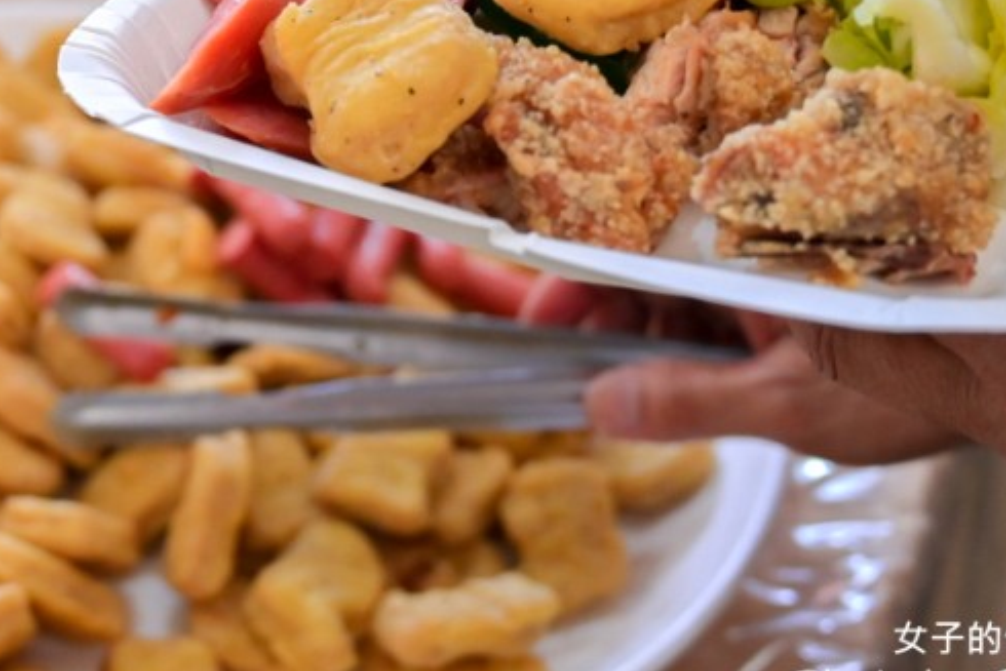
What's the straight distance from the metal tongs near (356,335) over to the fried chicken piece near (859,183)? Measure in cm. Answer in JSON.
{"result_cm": 18.2}
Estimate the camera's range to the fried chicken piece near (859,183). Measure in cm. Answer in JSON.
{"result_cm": 54.0}
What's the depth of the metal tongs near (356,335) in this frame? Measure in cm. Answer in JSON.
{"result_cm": 70.2}
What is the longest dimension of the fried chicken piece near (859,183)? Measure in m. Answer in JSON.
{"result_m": 0.052}
